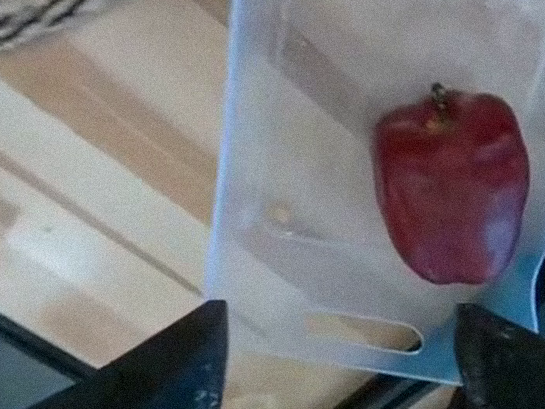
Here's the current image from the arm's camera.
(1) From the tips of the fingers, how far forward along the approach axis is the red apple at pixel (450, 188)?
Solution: 4.1 inches
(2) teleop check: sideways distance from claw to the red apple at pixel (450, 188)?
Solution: right: 2.0 inches
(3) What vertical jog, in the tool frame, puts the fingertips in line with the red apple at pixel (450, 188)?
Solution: up: 0.1 inches
